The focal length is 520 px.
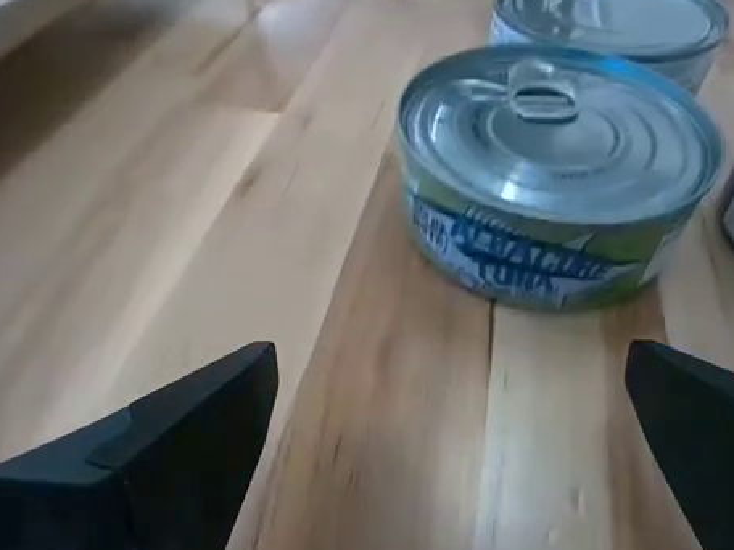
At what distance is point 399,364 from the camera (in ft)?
0.418

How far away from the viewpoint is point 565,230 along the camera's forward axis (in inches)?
4.36

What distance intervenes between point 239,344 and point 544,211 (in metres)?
0.081

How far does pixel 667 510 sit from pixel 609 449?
1.6 cm

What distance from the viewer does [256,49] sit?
24.1 cm

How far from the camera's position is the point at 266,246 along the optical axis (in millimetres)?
156

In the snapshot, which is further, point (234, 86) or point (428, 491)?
point (234, 86)

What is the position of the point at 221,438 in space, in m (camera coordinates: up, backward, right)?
(-0.026, -0.084, -0.023)

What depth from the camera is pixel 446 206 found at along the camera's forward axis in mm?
123

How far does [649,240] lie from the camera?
11.4 centimetres

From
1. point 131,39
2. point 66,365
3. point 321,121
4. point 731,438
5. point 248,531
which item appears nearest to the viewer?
point 731,438

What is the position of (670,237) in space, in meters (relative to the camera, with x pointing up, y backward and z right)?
(0.009, -0.118, 0.073)

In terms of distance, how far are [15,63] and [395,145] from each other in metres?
0.176

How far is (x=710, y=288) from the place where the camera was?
0.448 feet

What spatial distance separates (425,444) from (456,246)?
0.158 ft

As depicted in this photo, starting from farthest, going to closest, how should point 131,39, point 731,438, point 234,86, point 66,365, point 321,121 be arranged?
point 131,39 → point 234,86 → point 321,121 → point 66,365 → point 731,438

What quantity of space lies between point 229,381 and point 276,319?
0.053m

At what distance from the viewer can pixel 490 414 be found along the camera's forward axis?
0.384 ft

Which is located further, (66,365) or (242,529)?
(66,365)

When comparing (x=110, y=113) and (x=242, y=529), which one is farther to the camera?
(x=110, y=113)

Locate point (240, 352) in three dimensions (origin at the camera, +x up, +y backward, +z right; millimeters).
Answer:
(-15, -100, -23)

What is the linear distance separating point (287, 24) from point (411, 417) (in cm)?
21.4

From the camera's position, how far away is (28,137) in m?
0.200
